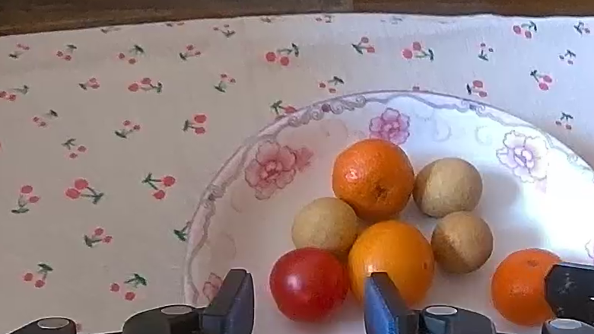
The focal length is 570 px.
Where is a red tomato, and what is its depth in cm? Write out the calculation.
Position in the image: (307, 279)
Edges: (275, 300), (343, 266)
Span in the image = √((343 - 275)² + (300 - 266)²) = 76 px
Physical span ≈ 2.8 cm
Distance = focal length × physical span / span in the image = 570 × 2.8 / 76 = 21.0 cm
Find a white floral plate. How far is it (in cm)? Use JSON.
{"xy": [544, 197], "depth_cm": 24.6}
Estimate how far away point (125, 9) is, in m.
0.352
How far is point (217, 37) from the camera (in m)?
0.332
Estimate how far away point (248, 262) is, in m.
0.216
